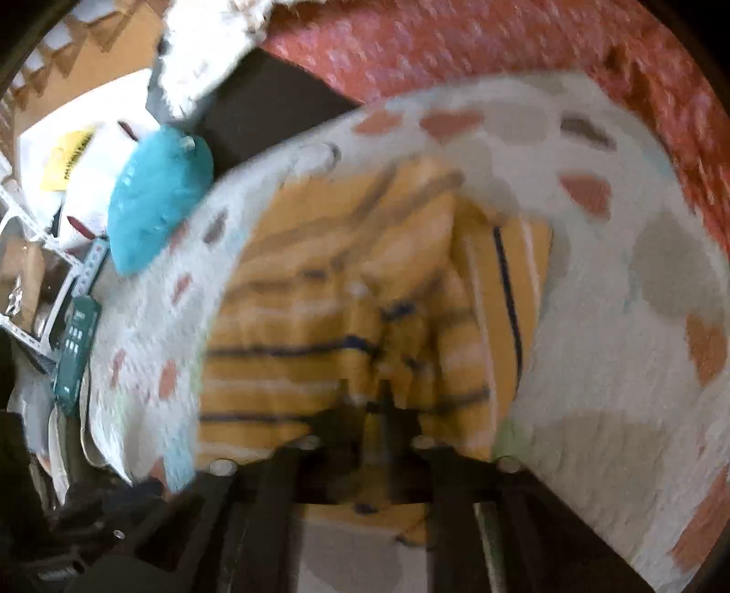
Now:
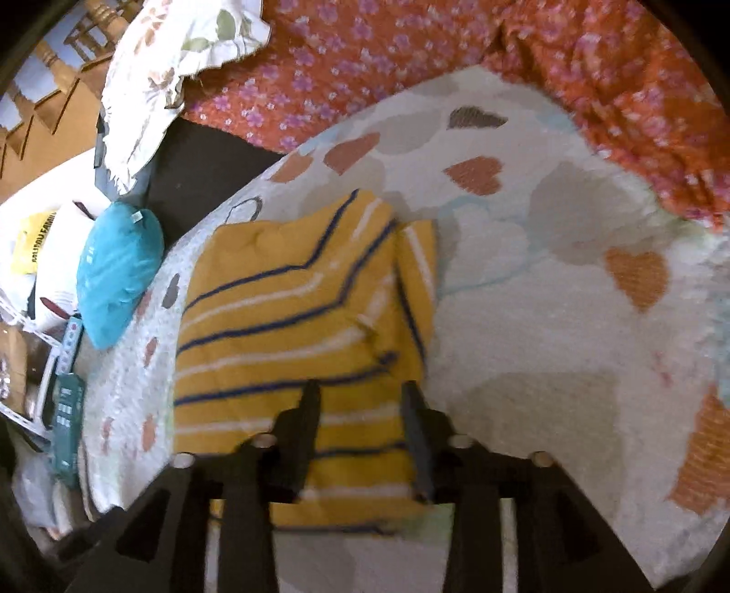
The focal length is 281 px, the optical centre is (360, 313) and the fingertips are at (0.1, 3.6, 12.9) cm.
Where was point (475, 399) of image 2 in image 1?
[558, 430]
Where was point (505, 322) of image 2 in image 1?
[599, 357]
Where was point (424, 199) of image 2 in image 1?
[534, 198]
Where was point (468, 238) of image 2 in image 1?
[577, 257]
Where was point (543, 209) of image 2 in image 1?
[645, 253]
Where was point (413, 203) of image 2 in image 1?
[523, 199]
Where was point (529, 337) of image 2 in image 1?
[616, 380]
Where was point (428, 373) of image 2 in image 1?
[521, 392]
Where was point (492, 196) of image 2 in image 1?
[602, 220]
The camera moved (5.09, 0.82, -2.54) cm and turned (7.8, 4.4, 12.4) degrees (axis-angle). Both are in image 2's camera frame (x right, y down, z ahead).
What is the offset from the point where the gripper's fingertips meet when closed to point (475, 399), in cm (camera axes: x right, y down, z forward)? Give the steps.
In image 1: (558, 430)
Lens distortion: too large to triangulate
Estimated depth ≈ 14.4 cm
Right of the camera ≈ 6.5 cm
Down from the camera ≈ 4.9 cm
Offset = (right, down, depth) − fingertips = (6.5, 4.9, 14.4) − (0.1, 3.6, 12.9) = (6.4, 1.3, 1.5) cm
Between the fingers? no
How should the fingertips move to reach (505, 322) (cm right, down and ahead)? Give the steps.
In image 1: (599, 357)
Lens distortion: too large to triangulate
Estimated depth ≈ 15.5 cm
Right of the camera ≈ 8.9 cm
Down from the camera ≈ 0.5 cm
Offset = (right, down, depth) − fingertips = (8.9, 0.5, 15.5) − (0.1, 3.6, 12.9) = (8.8, -3.1, 2.6) cm
Between the fingers? no
